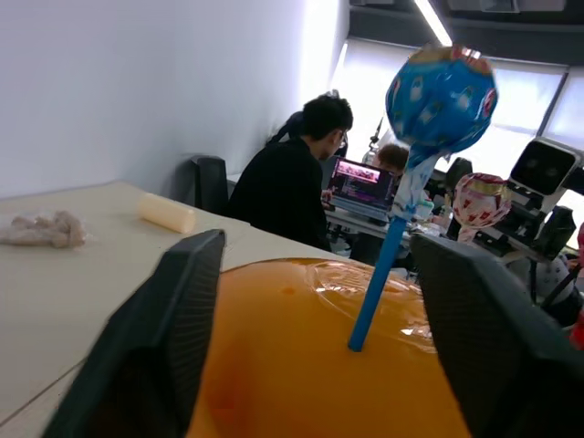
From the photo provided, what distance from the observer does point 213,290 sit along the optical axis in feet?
0.278

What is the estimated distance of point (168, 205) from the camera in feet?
2.466

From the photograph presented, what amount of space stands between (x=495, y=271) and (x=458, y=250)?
0.013 metres

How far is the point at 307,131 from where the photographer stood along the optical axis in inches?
43.61

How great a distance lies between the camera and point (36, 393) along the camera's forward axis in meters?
0.310

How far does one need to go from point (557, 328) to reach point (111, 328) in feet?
0.265

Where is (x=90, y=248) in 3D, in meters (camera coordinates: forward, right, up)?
(0.569, -0.319, -0.044)

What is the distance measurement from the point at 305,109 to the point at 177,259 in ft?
3.618

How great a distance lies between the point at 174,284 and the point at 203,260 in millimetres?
12

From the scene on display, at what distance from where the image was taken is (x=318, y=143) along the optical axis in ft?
3.644

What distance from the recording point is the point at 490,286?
0.222 ft

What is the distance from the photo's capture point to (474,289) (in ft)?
0.230

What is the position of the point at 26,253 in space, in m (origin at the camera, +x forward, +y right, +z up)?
(0.505, -0.374, -0.045)

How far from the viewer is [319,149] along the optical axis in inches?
44.18

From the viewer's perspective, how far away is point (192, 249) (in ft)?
0.256

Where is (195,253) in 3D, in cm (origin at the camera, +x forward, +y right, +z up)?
(7.6, -2.0, -0.7)
